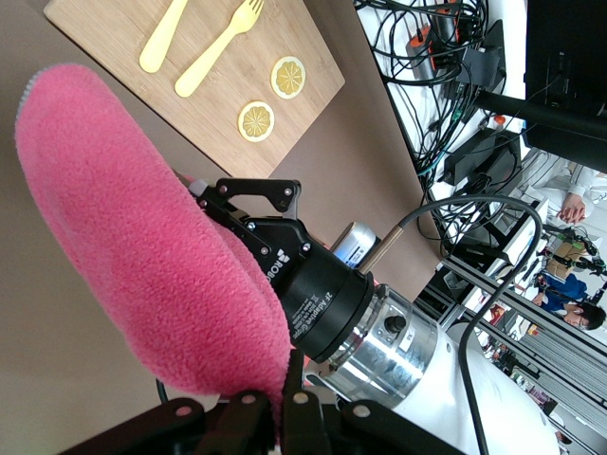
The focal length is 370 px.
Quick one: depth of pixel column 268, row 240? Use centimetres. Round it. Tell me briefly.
Pixel column 268, row 240 sits 26 centimetres from the camera.
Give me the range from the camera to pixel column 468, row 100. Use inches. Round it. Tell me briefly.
Pixel column 468, row 100 lies at roughly 34 inches from the camera.
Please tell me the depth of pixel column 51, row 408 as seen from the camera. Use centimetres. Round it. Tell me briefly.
The range from the camera to pixel column 51, row 408 is 56 centimetres.
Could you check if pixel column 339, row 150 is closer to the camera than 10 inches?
no
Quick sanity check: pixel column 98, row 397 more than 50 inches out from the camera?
no
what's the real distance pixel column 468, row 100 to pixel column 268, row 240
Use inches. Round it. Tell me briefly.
The real-world distance between pixel column 468, row 100 and pixel column 268, row 240 is approximately 31 inches.
